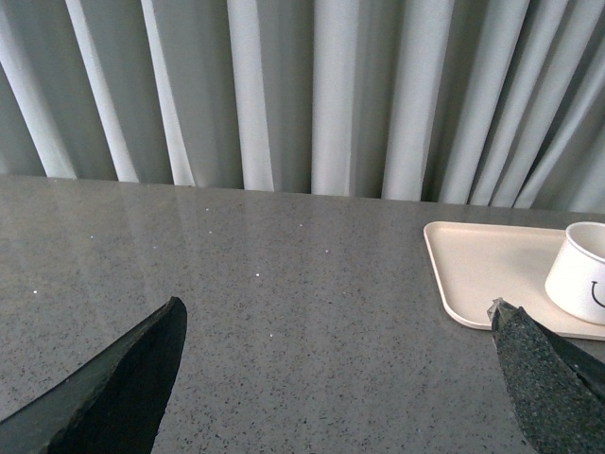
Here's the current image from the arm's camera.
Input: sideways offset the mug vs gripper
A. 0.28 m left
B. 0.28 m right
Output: B.
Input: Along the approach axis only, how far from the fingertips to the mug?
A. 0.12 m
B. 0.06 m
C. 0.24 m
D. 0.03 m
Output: C.
